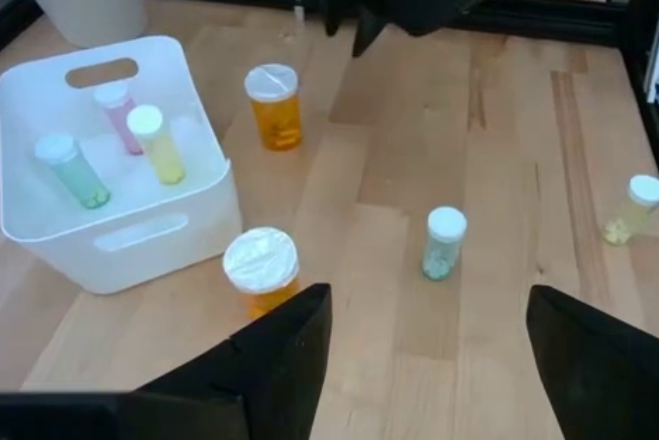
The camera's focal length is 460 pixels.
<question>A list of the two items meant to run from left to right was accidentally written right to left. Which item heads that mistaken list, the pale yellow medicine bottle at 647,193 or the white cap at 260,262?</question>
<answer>the pale yellow medicine bottle</answer>
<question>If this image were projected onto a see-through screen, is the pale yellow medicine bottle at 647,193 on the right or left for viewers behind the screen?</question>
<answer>left</answer>
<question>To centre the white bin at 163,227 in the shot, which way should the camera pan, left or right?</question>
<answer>left</answer>
